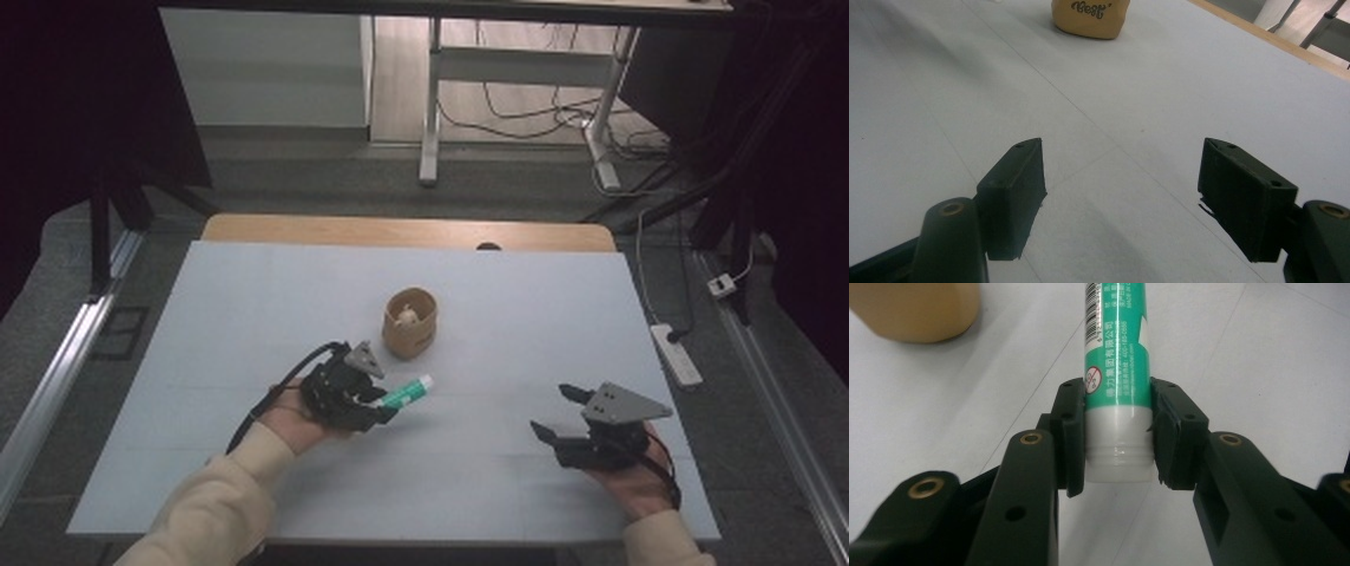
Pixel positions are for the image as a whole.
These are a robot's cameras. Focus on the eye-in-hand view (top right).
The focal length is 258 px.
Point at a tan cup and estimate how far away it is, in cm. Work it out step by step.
Pixel: (1091, 17)
Endpoints: (1052, 20), (1124, 20)
Size in pixels = 1124 - 1052 = 72 px
Physical size ≈ 7.7 cm
Distance from the camera = focal length × physical size / size in pixels = 258 × 7.7 / 72 = 27.6 cm
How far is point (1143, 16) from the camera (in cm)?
34.0
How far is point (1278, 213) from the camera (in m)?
0.07
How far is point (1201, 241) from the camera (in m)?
0.15
